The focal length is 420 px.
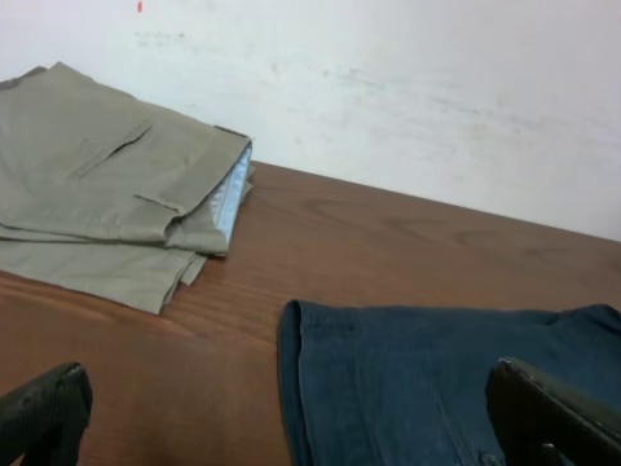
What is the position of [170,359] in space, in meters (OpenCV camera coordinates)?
(-0.098, 0.088, 0.289)

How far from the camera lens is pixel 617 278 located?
57.3 cm

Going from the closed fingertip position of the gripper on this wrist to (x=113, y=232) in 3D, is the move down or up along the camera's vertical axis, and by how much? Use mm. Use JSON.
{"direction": "up", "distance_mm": 34}

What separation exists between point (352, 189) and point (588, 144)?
332mm

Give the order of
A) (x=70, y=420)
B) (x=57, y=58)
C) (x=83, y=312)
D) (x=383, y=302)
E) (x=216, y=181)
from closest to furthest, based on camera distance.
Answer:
1. (x=70, y=420)
2. (x=83, y=312)
3. (x=383, y=302)
4. (x=216, y=181)
5. (x=57, y=58)

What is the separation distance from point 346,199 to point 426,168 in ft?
0.448

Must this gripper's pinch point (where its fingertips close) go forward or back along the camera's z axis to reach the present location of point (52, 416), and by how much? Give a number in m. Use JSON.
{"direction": "back", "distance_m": 0.017}

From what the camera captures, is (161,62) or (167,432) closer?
(167,432)

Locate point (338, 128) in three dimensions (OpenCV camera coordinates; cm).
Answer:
(3.7, -14.3, 58.1)

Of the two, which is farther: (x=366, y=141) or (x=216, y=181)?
(x=366, y=141)

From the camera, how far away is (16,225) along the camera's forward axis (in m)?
0.329

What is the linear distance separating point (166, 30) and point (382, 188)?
36.0 centimetres

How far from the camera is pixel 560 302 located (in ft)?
1.590

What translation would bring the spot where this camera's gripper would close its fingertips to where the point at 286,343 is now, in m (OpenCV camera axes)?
(-0.013, 0.049, 0.219)

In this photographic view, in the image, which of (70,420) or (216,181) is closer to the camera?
(70,420)

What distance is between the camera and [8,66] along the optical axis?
0.530m

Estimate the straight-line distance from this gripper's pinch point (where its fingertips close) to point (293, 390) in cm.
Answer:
20.4

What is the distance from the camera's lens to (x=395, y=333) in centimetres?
35.1

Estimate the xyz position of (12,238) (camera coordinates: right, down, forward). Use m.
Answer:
(-0.244, 0.005, 0.330)

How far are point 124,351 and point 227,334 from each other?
7.4 cm

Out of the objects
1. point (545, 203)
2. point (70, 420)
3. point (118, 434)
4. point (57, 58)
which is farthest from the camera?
point (545, 203)

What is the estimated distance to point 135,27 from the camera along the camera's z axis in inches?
20.02

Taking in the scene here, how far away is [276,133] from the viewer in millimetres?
583

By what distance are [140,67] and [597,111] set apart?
0.607 metres

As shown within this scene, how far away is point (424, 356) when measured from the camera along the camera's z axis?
0.338m

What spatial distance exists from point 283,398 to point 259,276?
13.2cm

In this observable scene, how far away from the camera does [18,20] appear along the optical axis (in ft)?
1.643
